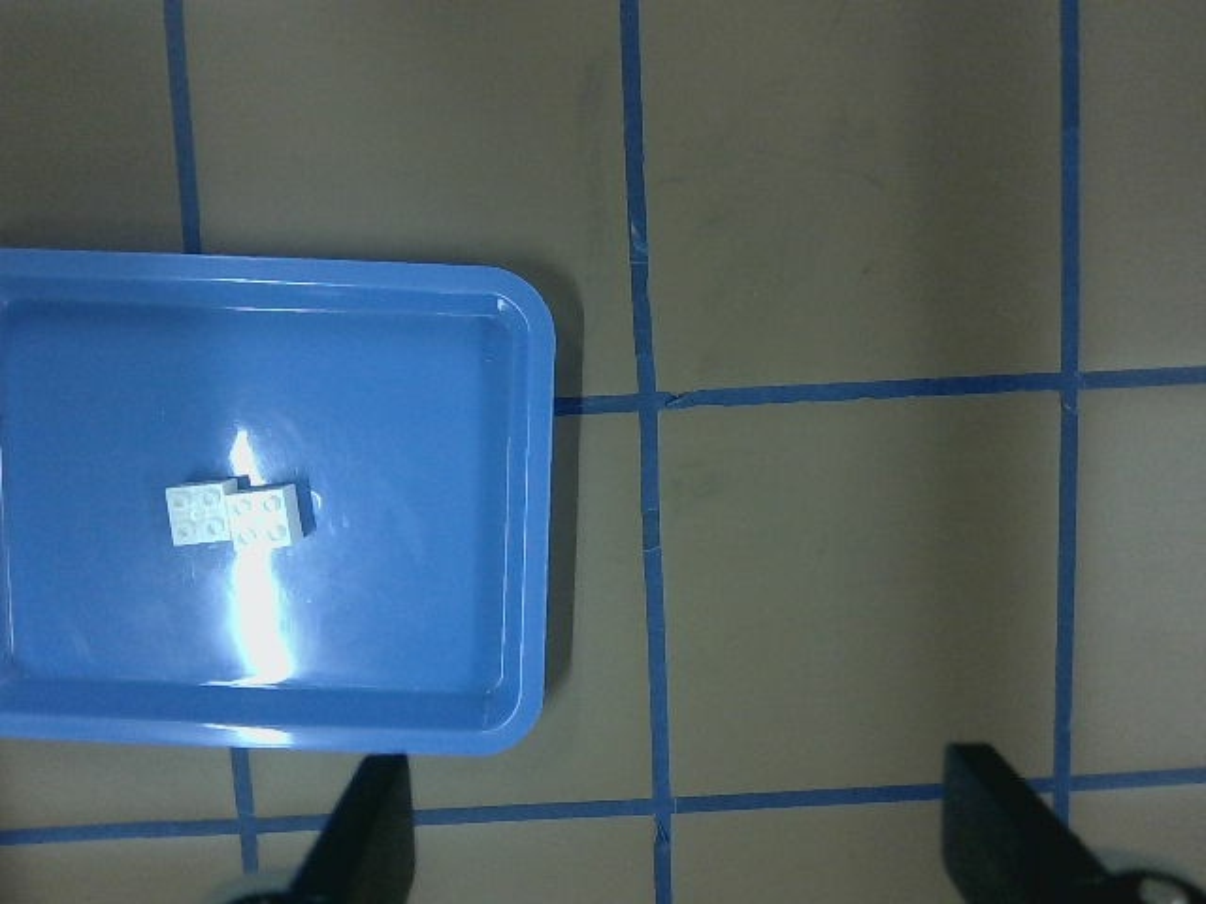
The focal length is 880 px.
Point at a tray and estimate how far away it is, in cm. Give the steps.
Pixel: (377, 377)
Opposite edges: (264, 747), (280, 258)
Apparent size = sqrt((280 - 264)^2 + (747 - 258)^2) = 489 px
True size ≈ 26.5 cm
Distance = focal length * true size / apparent size = 880 * 26.5 / 489 = 47.7 cm
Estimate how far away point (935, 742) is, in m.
0.518
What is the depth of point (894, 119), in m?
0.475
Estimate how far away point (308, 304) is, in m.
0.481
